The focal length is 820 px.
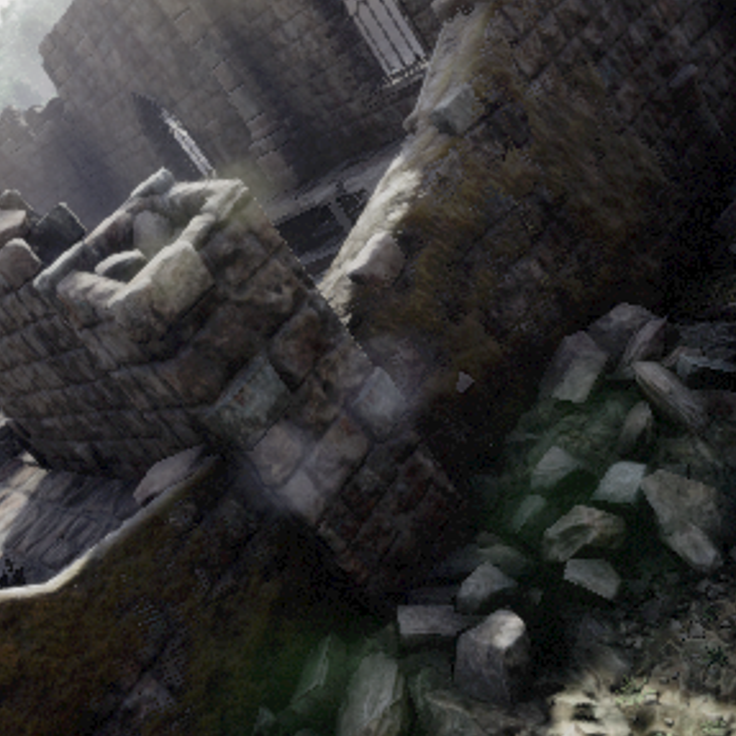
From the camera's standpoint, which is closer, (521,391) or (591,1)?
(521,391)

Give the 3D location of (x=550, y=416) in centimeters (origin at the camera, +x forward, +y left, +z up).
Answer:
(808, -165, -42)

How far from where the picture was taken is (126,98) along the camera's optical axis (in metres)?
21.5

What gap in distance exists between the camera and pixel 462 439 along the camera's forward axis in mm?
7961

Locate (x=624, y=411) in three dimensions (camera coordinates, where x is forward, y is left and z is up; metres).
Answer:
(7.60, -2.18, -0.34)

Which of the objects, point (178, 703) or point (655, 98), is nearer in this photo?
point (178, 703)

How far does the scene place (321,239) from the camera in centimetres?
1372

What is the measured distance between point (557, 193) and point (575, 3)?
7.99 ft

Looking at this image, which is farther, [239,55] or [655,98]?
[239,55]

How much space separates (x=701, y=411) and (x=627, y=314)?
167 cm

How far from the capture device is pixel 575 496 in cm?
731

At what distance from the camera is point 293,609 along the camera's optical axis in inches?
258

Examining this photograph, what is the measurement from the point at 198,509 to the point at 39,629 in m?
1.38

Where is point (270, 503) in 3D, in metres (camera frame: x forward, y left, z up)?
(6.53, 0.80, -1.05)

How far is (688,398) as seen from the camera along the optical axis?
7386 millimetres

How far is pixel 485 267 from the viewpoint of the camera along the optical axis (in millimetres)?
8241

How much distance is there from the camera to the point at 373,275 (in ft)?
24.1

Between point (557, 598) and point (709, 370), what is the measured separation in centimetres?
241

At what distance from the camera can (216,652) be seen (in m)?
6.12

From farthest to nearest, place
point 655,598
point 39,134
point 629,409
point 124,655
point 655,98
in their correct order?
point 39,134 → point 655,98 → point 629,409 → point 655,598 → point 124,655

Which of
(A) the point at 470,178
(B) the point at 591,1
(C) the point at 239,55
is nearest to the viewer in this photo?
(A) the point at 470,178

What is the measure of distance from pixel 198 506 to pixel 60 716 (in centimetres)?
167

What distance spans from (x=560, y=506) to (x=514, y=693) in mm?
1951
